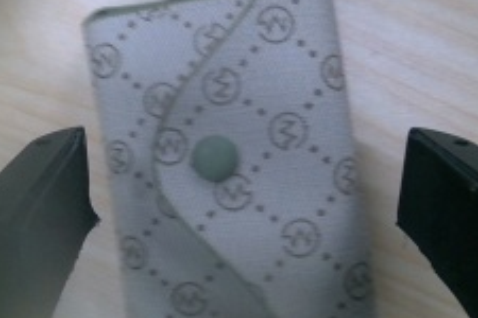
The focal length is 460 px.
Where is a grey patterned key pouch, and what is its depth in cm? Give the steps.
Position in the image: (217, 66)
Opposite edges: (113, 199), (355, 163)
Span in pixels = √((355 − 113)² + (199 − 163)²) = 245 px
Physical span ≈ 5.9 cm
Depth = focal length × physical span / span in pixels = 460 × 5.9 / 245 = 11.1 cm
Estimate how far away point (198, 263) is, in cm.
11.0
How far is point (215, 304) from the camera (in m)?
0.111
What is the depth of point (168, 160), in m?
0.105
